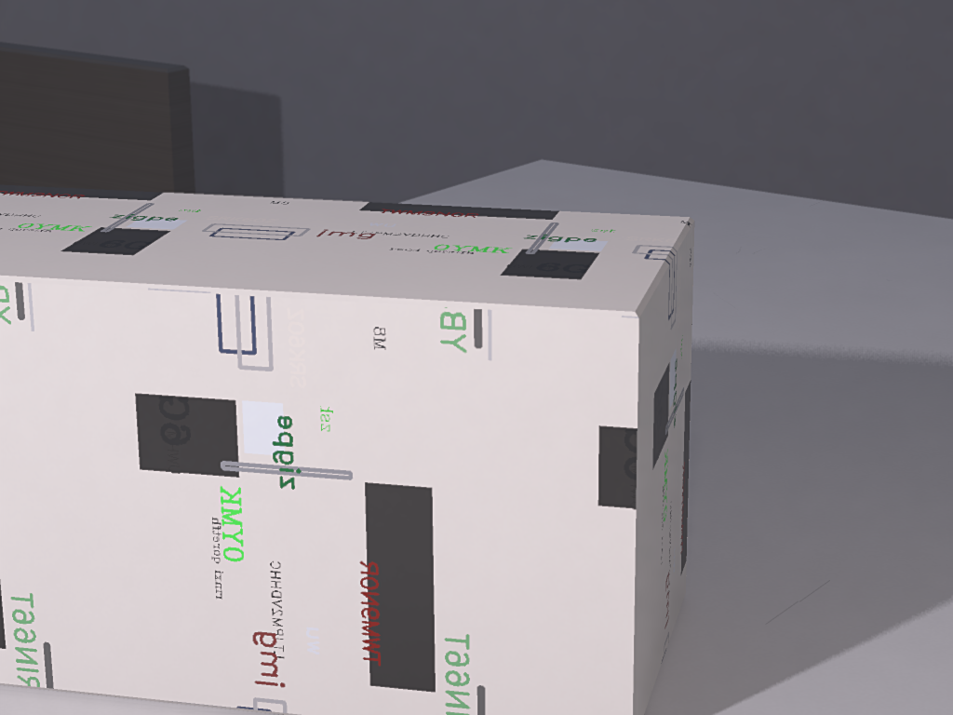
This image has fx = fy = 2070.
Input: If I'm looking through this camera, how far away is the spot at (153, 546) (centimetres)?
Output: 35.4 centimetres.
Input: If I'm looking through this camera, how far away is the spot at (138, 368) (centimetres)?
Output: 34.5 centimetres.
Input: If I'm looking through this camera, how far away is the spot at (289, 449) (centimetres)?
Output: 34.3 centimetres.
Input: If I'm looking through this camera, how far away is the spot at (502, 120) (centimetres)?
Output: 311.0 centimetres.
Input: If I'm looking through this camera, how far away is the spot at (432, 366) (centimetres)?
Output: 33.2 centimetres.
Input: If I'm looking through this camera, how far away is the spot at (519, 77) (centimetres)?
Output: 308.7 centimetres.
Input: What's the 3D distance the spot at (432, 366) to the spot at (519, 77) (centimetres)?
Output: 278.7 centimetres.
